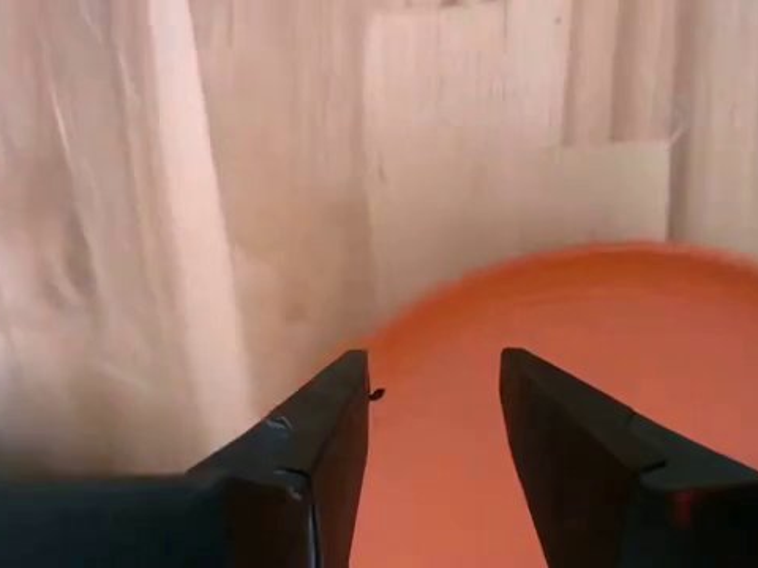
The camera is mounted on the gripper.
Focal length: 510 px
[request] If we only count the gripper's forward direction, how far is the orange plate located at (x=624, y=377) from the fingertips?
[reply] 4.4 centimetres.
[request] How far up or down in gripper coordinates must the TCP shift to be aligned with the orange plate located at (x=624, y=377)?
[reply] 2.5 centimetres down.
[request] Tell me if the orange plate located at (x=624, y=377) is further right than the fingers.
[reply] Yes.
